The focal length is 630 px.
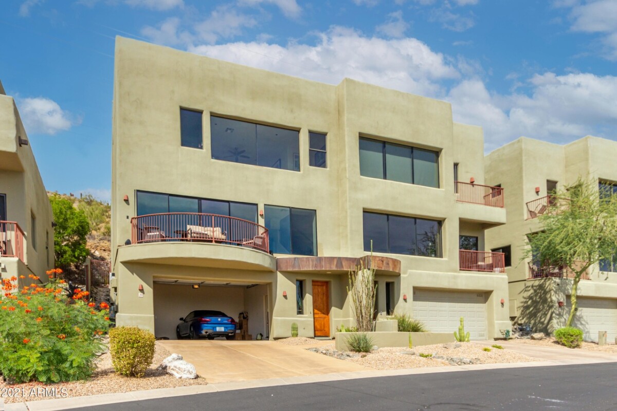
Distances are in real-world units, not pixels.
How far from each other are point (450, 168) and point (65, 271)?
21925mm

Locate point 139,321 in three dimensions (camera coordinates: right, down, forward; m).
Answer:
(-5.65, 3.87, 21.11)

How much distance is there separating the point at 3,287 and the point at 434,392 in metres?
9.78

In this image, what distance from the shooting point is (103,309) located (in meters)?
14.1

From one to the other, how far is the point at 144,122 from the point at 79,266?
55.0 feet

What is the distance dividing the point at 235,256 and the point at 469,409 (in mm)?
12166

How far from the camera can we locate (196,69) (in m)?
24.0

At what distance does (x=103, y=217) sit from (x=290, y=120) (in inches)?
1321

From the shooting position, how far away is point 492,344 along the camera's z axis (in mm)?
23344

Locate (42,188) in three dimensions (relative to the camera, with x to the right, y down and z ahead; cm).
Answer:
(-1109, -70, 2638)

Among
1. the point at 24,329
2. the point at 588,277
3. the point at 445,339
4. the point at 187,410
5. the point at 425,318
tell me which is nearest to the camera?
the point at 187,410

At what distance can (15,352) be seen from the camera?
12797mm

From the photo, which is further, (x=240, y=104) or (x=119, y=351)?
(x=240, y=104)

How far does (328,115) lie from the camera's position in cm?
2664

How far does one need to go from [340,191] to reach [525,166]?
11.9 m

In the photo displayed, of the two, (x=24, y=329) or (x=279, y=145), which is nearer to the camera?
(x=24, y=329)

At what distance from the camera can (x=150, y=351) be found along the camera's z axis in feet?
44.9

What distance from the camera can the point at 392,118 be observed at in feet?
90.4

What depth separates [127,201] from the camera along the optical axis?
22.0 meters

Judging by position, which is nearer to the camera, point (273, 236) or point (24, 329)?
point (24, 329)

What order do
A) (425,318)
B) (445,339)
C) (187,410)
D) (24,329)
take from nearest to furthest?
1. (187,410)
2. (24,329)
3. (445,339)
4. (425,318)

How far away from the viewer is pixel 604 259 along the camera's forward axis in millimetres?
29266

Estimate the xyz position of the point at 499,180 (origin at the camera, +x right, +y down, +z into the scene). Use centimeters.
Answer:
(1044, -139, 3456)
